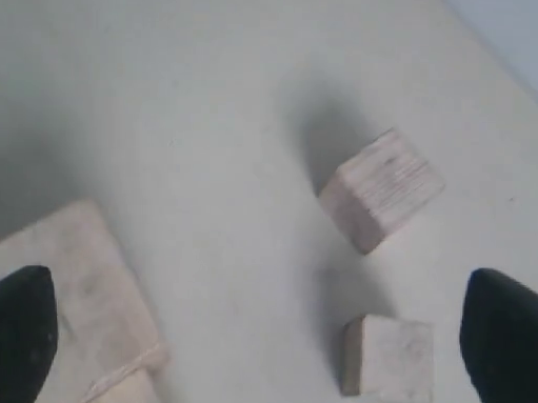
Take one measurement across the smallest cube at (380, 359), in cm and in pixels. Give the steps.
Real span ≈ 5.4 cm
Endpoints: (341, 355), (433, 365)
Apparent span = sqrt((433 - 341)^2 + (365 - 355)^2) = 93 px
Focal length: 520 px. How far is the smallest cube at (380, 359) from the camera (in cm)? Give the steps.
Depth = focal length * real span / apparent span = 520 * 5.4 / 93 = 30.2 cm
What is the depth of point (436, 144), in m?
0.38
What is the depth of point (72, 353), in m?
0.23
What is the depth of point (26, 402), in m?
0.11
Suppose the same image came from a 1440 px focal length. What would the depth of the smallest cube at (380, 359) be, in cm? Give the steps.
Depth = focal length * real span / apparent span = 1440 * 5.4 / 93 = 83.6 cm
